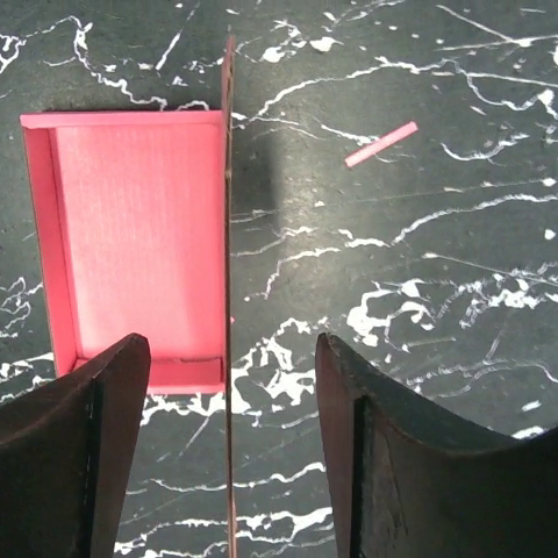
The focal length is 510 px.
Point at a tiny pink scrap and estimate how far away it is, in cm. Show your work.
Position in the image: (381, 143)
Opposite edges: (346, 163), (416, 124)
Size in pixels = √((416 - 346)² + (163 - 124)²) = 80 px
True size ≈ 3.6 cm
Distance = focal length · true size / size in pixels = 510 · 3.6 / 80 = 22.9 cm
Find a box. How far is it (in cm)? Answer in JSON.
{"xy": [134, 233], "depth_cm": 23.8}
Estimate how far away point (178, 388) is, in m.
0.246
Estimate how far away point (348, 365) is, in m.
0.111
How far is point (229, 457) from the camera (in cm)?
27.7
